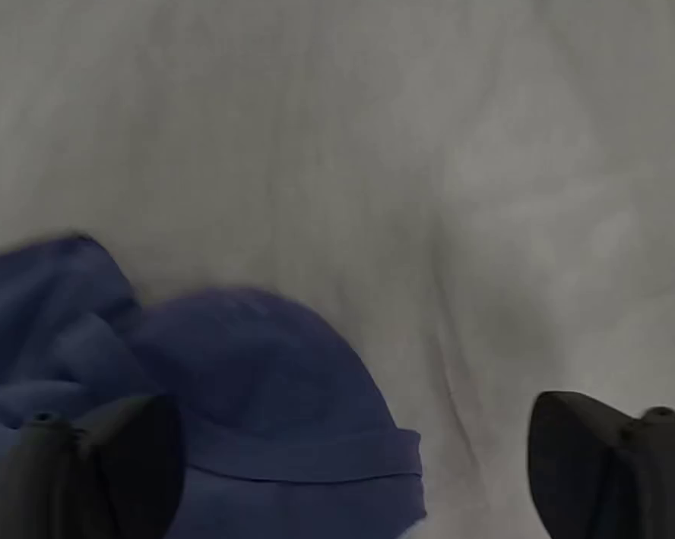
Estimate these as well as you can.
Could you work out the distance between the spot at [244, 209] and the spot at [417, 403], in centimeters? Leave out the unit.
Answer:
12.6
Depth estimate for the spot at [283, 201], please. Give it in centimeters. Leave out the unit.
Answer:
21.7
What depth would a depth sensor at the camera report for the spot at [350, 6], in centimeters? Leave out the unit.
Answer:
29.7
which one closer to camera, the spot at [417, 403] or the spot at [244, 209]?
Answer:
spot at [417, 403]
